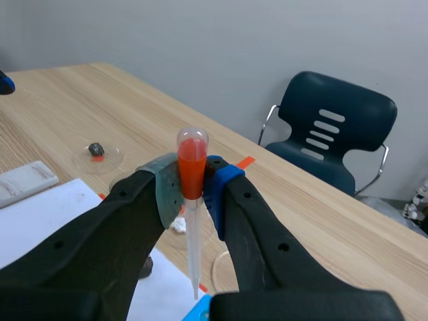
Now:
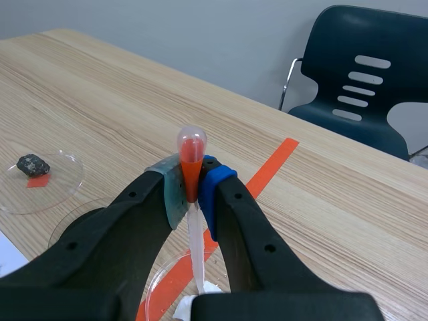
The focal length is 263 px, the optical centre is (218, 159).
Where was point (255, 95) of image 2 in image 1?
[241, 129]
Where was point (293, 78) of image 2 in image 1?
[272, 120]
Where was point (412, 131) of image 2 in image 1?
[363, 173]
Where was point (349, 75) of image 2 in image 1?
[314, 123]
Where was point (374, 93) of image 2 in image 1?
[333, 140]
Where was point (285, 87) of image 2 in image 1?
[264, 125]
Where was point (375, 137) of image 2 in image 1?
[332, 174]
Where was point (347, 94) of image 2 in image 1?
[313, 137]
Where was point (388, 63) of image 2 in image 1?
[343, 118]
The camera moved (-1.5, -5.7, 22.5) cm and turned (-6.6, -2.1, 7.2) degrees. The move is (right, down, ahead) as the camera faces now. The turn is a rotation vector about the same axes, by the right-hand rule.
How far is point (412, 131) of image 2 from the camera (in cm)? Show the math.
In image 1: (363, 173)
Lens distortion: too large to triangulate
Estimated depth ≈ 101.9 cm
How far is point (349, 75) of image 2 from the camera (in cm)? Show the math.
In image 1: (314, 123)
Lens distortion: small
With the camera's turn undone = (314, 123) rotated by (6.6, 2.1, -7.2) degrees = (320, 78)
Shift in x = 320 - 349 = -29 px
Pixels from centre = 320 - 218 = 102 px
Depth = (focal length * move right - pixels from centre * move ahead) / shift = (263 * (-1.5) - 102 * 22.5) / (-29) = (-394.5 - 2295) / (-29) = -2689.5 / (-29) = 92.7 cm
